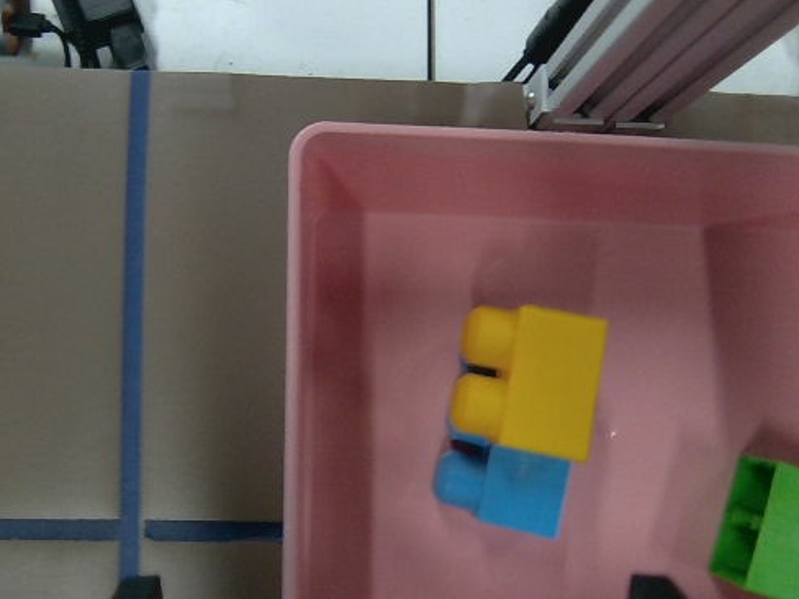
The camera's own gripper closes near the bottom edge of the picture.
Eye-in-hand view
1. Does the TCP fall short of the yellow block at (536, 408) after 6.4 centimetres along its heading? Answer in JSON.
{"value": true}
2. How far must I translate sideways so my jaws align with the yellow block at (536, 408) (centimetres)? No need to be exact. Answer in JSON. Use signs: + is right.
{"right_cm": 7}
